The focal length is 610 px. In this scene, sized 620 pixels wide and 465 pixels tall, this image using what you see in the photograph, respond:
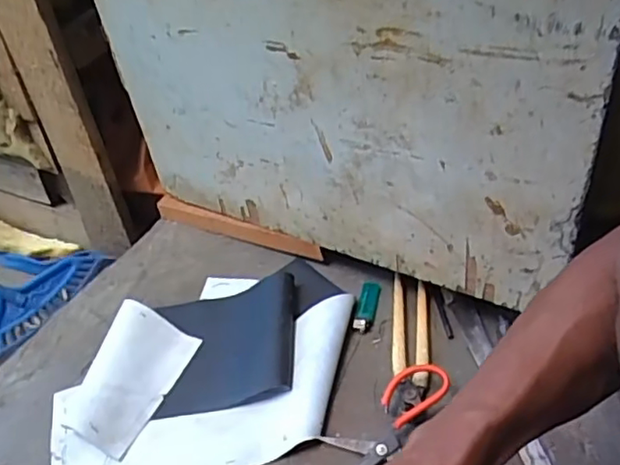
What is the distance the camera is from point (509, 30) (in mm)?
514

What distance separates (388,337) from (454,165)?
0.823 feet

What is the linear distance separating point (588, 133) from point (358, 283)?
38.4 cm

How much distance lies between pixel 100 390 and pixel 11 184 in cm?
56.2

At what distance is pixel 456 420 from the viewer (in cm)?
38.0

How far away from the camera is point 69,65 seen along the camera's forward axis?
33.63 inches

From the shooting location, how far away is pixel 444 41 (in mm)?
550

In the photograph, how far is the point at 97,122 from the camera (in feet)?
3.02

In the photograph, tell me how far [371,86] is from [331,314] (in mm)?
294

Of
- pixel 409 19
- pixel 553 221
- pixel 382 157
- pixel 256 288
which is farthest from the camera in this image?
pixel 256 288

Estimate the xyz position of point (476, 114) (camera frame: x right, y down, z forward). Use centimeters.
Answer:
(15.8, -11.2, 57.8)

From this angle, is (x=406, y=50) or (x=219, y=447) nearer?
(x=406, y=50)

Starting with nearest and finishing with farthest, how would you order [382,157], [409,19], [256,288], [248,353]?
[409,19]
[382,157]
[248,353]
[256,288]

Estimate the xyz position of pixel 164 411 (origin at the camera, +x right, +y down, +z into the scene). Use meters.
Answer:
(-0.169, 0.209, 0.712)

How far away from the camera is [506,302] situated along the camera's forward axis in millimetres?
721

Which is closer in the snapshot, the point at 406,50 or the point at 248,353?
the point at 406,50

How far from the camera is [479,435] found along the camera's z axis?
368mm

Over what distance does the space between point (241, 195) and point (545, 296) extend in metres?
0.52

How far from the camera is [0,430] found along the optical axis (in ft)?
2.34

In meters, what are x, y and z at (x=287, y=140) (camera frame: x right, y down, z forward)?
(-0.027, -0.111, 0.743)

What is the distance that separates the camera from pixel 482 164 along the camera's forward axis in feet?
2.01

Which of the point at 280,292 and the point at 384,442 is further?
the point at 280,292

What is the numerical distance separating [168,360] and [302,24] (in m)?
0.43
